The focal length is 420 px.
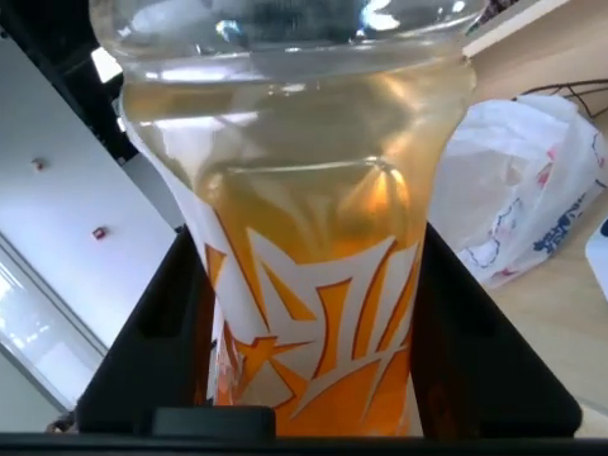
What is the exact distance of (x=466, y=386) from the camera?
0.235 feet

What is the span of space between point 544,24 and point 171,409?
79.4cm

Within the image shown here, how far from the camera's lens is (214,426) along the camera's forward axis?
0.196 ft

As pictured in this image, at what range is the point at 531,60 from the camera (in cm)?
72.0

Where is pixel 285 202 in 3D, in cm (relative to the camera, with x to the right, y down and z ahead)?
(-0.3, -0.5, 7.3)

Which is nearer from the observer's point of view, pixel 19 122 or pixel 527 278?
pixel 527 278

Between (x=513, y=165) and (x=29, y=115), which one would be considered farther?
(x=29, y=115)

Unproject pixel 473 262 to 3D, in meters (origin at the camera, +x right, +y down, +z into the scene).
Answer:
(0.173, 0.036, 0.439)

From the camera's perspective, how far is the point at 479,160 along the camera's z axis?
595 mm

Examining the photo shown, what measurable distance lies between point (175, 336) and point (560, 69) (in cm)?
80.5

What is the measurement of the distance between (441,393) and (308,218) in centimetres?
4.3

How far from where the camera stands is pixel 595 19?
0.609 metres

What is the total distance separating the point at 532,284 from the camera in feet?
1.303

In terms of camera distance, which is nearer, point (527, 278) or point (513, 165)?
point (527, 278)

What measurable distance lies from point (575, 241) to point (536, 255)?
0.123 ft

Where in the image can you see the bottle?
(305, 316)

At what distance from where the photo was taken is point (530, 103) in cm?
52.7

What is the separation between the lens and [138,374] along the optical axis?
70mm
